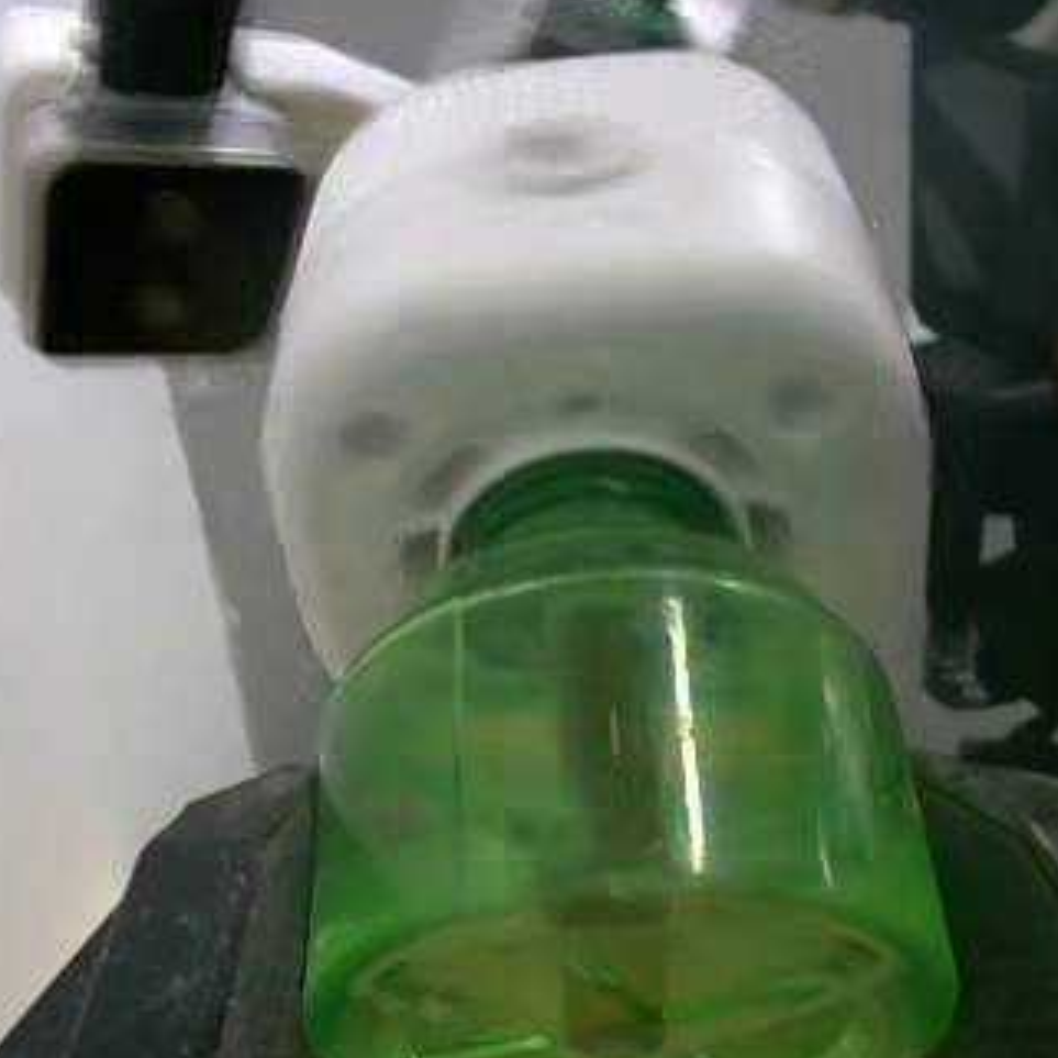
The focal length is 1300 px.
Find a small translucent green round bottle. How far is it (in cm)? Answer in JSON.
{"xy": [624, 884], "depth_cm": 7.5}
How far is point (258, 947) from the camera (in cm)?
7.5
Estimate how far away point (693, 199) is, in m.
0.102
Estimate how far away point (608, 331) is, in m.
0.096
